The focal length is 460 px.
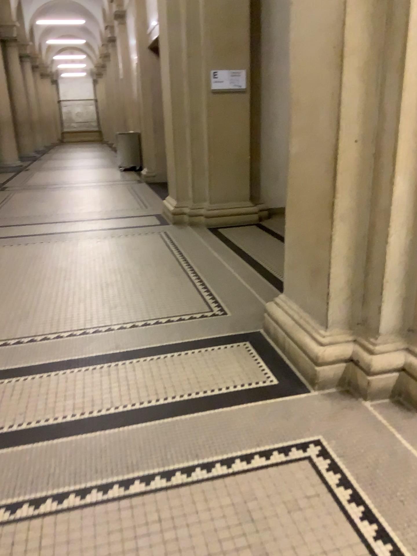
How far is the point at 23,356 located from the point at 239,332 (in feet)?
4.33

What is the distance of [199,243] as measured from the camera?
4930 mm

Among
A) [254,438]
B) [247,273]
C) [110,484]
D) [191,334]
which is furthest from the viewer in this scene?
[247,273]

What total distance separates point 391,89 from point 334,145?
32 centimetres

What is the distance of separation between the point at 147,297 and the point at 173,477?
193 centimetres

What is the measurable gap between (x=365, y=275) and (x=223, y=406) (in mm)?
911

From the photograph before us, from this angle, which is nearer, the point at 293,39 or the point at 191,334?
the point at 293,39

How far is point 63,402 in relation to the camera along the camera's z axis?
7.43 feet

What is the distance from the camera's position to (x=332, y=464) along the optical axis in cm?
180

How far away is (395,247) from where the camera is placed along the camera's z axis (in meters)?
2.01

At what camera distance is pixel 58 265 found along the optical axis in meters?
4.42

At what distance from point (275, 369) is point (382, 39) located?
5.37 feet

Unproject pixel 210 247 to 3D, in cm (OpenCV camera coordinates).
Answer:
(3, -25, 477)

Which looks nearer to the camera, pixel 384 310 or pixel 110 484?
pixel 110 484

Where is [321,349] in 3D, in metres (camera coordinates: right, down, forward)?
(0.56, 0.38, 2.24)

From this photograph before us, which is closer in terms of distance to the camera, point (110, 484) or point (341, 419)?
point (110, 484)

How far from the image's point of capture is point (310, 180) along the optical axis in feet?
7.34

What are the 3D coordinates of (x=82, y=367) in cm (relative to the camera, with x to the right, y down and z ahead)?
(-71, 54, 259)

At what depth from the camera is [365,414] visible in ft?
6.84

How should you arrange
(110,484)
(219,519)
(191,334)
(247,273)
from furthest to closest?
(247,273) → (191,334) → (110,484) → (219,519)

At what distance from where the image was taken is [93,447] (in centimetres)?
193

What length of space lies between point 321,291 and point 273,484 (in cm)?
99

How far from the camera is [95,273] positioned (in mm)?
4141
